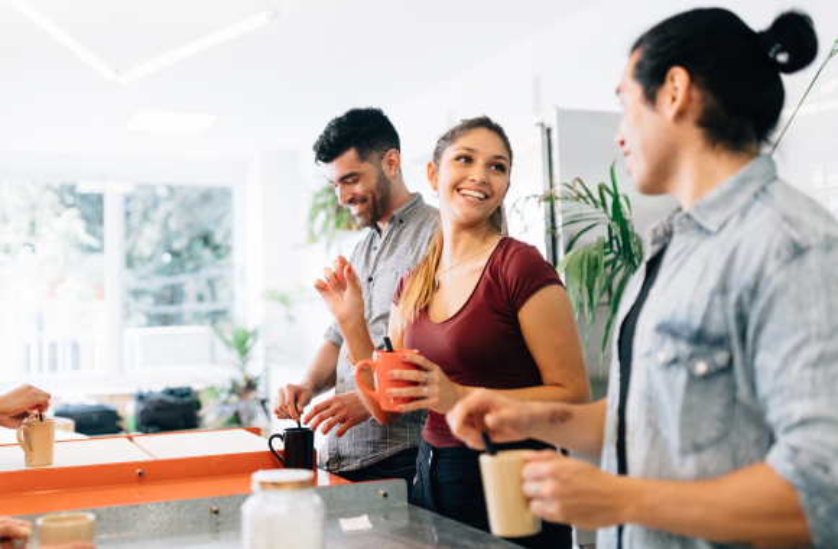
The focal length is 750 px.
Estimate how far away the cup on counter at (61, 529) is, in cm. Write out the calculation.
Opposite edges: (36, 528), (94, 528)
Actual span ≈ 7.5 cm
Span in pixels = 94 - 36 = 58 px
Distance from the camera = focal length · actual span / span in pixels = 750 · 7.5 / 58 = 97.0 cm
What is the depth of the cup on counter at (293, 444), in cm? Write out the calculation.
Opposite edges: (269, 448), (314, 448)
Actual span ≈ 8.9 cm
Span in pixels = 314 - 269 = 45 px
Distance from the camera = focal length · actual span / span in pixels = 750 · 8.9 / 45 = 148.3 cm
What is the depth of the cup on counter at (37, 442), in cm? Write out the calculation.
Opposite edges: (35, 418), (35, 466)
Actual span ≈ 9.7 cm
Span in pixels = 466 - 418 = 48 px
Distance from the camera = focal length · actual span / span in pixels = 750 · 9.7 / 48 = 151.6 cm
